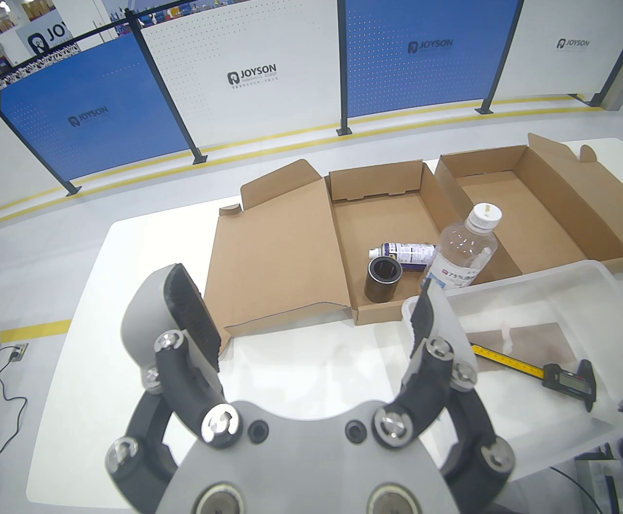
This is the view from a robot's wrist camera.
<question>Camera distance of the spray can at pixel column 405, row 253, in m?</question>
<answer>Roughly 0.398 metres from the viewpoint.</answer>
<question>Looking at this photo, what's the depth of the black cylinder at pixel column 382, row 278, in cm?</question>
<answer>Maybe 34.6 centimetres.</answer>
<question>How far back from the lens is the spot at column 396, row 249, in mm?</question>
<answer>The spot at column 396, row 249 sits about 402 millimetres away.</answer>
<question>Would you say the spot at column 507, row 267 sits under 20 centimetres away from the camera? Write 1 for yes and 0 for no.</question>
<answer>0</answer>
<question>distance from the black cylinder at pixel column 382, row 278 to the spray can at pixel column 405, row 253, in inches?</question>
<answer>Around 3.4 inches.</answer>
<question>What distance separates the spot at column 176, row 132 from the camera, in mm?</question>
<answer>Somewhere near 2128 millimetres.</answer>
